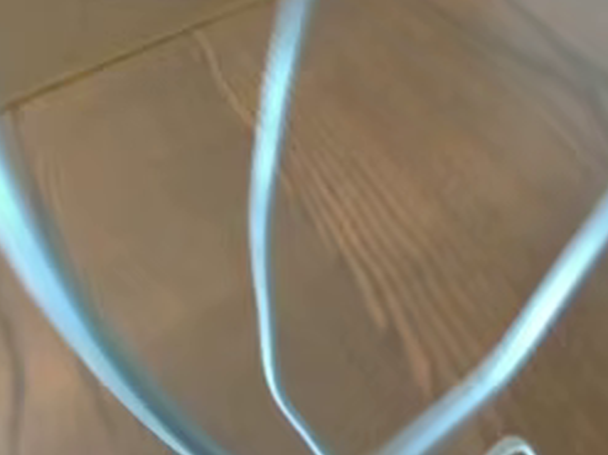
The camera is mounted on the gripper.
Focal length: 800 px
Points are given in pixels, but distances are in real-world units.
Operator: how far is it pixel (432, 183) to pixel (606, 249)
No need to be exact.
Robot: ~14 cm
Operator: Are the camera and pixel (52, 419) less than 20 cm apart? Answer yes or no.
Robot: no
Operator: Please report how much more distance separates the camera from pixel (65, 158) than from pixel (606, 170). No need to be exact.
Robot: ~16 cm
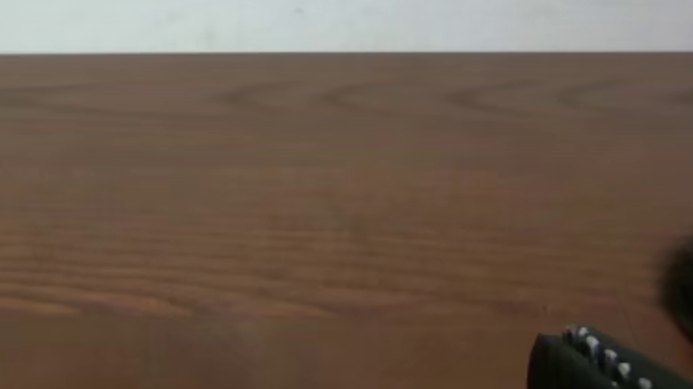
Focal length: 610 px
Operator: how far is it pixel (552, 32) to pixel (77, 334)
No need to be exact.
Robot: ~53 cm
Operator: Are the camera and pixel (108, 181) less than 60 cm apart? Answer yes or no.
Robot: yes
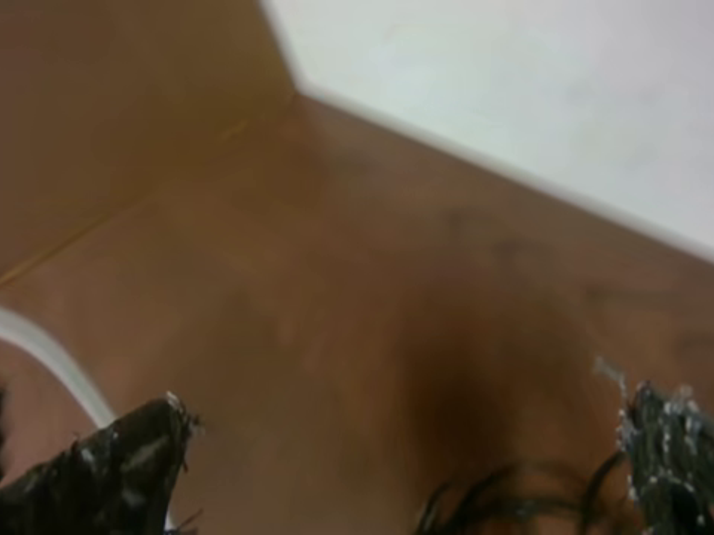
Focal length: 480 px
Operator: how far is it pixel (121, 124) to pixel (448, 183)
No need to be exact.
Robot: ~56 cm
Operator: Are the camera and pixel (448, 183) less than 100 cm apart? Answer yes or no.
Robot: yes
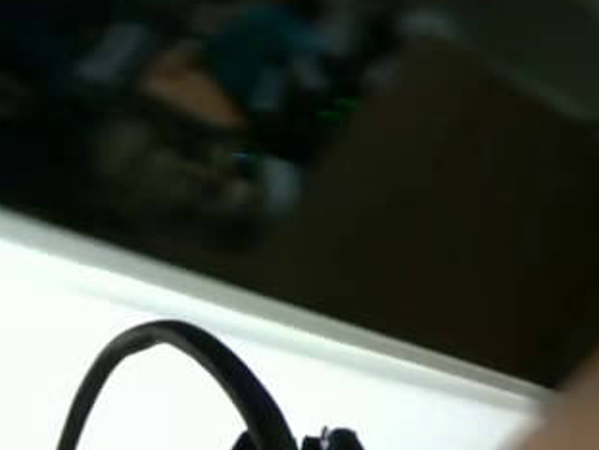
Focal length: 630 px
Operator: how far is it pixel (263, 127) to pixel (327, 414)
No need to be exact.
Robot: ~171 cm
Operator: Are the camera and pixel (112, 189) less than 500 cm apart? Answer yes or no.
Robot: yes
